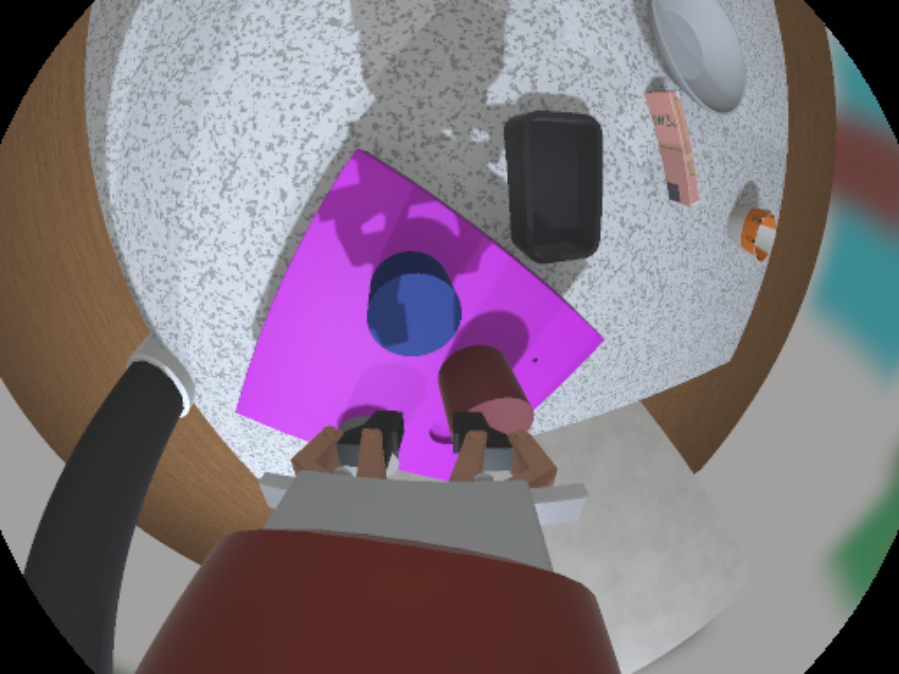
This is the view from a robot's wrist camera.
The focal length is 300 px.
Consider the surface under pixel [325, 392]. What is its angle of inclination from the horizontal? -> Roughly 0 degrees
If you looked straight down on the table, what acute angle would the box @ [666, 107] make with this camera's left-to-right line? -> Roughly 62 degrees
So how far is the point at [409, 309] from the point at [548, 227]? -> Roughly 5.8in
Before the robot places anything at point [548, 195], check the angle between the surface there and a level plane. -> Roughly 0 degrees
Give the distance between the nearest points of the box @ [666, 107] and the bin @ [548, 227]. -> Roughly 3.3in
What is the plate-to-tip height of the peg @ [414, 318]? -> Roughly 1.2in
